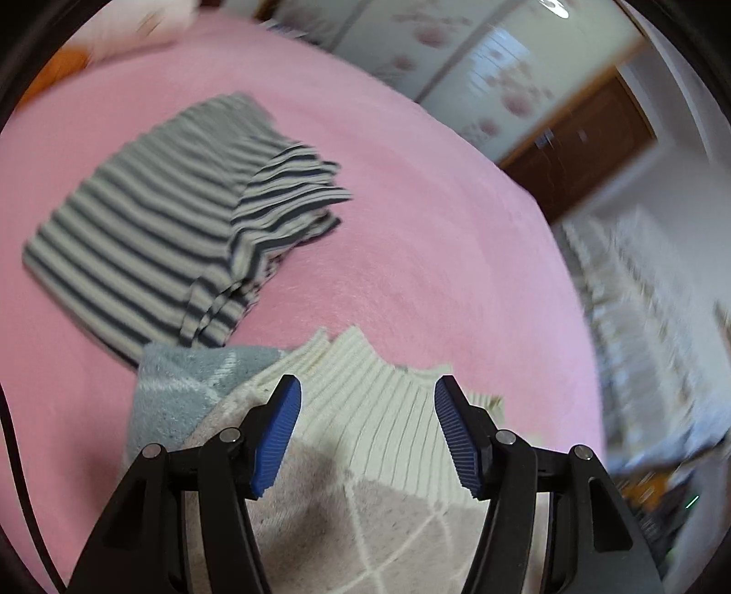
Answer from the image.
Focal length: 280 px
* **the pink fleece bed cover at 412,228 distance to camera (meters):** 0.40
* **point 212,248 depth value (meters):** 0.19
* **depth of point 527,426 (meters):** 0.32
